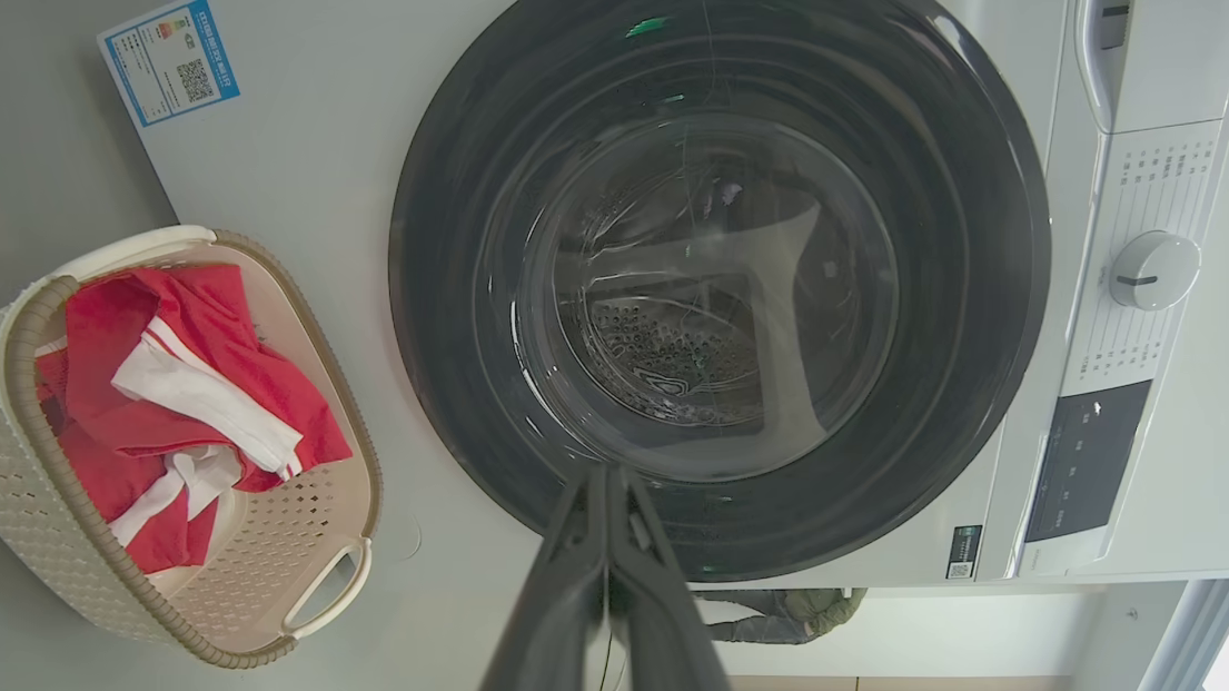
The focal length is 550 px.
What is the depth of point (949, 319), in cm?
31.9
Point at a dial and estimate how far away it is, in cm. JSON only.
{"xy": [1151, 269], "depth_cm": 29.5}
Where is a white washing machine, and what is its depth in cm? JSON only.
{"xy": [345, 146], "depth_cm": 31.8}
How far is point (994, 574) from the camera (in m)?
0.431
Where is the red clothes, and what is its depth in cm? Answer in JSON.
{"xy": [189, 377], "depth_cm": 29.6}
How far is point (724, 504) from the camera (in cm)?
39.6
